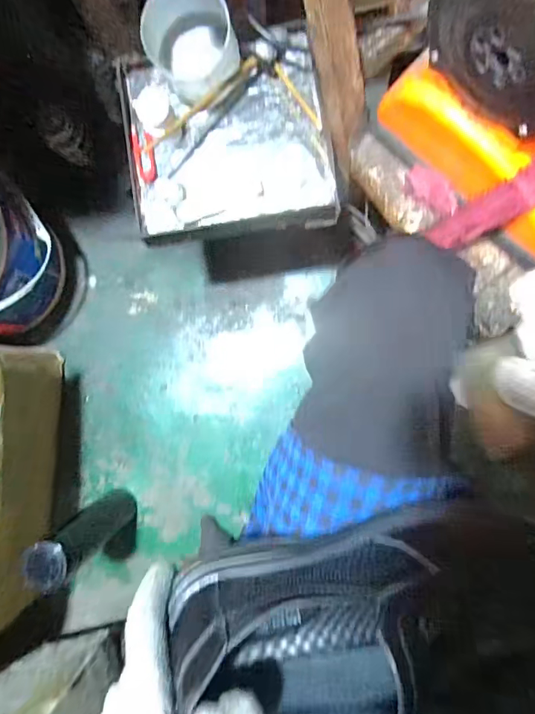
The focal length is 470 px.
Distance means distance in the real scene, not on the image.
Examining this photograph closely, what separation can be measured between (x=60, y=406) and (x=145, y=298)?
235 mm

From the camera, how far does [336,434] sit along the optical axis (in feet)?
1.070

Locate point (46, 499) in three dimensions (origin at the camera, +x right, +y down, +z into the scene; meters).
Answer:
(-0.363, 0.235, 0.766)

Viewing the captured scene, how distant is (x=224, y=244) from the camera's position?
2.536 ft

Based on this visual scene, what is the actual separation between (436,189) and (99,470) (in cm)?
66.6

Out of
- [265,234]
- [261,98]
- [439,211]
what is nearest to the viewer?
[439,211]

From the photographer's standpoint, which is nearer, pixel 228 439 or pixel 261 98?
pixel 261 98

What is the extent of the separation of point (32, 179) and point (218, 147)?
1.306 ft

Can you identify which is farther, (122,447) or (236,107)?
(122,447)

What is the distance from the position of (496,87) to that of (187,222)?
31.9 centimetres

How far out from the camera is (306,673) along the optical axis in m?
0.300

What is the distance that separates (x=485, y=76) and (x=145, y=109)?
339 millimetres

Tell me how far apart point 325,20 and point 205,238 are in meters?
0.439

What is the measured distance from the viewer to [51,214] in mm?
793

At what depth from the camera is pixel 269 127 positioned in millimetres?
532

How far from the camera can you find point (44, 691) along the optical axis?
0.573m

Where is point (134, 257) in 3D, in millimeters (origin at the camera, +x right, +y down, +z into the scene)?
(-228, -172, 798)

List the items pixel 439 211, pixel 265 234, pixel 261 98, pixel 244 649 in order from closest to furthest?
pixel 244 649 → pixel 439 211 → pixel 261 98 → pixel 265 234

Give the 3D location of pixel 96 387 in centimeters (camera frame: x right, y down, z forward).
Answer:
(-29.4, 5.3, 80.3)

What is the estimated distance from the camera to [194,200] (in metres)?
0.528

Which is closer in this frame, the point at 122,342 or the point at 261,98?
the point at 261,98

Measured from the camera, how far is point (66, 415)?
0.824 metres

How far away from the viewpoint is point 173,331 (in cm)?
79.7
